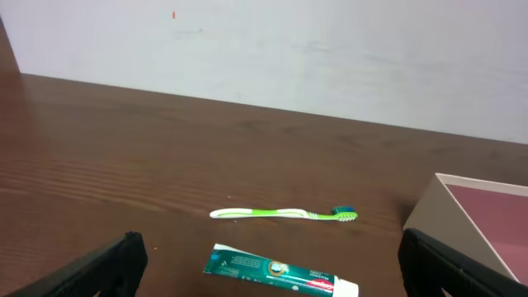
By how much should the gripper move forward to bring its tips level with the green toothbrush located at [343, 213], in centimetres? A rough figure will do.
21 cm

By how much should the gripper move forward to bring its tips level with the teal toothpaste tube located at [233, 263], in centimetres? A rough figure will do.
11 cm

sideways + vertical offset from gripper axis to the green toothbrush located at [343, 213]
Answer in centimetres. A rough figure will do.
right: 10 cm and down: 16 cm

